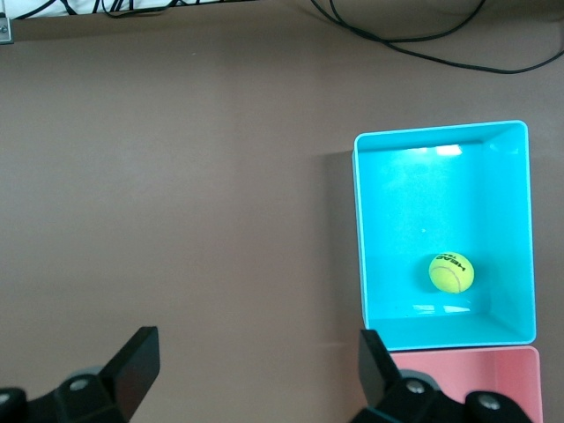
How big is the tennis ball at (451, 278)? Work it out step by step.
Real span ~ 6.2 cm
Edge pixels: (451, 253), (451, 293)
Span in the image = 293 - 253 = 40 px
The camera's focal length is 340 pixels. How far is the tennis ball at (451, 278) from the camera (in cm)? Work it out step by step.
Depth = focal length * real span / span in the image = 340 * 6.2 / 40 = 52.7 cm
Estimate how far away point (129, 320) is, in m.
0.63
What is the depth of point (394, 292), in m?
0.59
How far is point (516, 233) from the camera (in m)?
0.50
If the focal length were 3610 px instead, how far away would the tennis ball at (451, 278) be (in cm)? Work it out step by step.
Depth = focal length * real span / span in the image = 3610 * 6.2 / 40 = 559.5 cm
